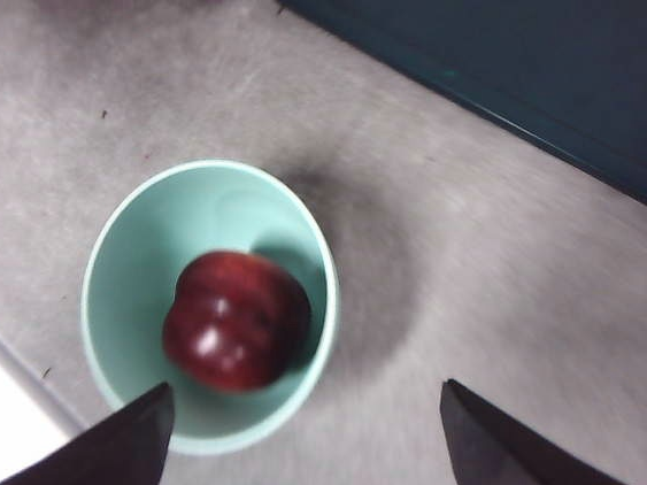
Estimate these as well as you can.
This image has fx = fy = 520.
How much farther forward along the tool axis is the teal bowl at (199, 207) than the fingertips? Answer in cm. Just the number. 14.2
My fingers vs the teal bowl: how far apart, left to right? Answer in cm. left: 5.3
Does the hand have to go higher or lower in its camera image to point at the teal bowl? up
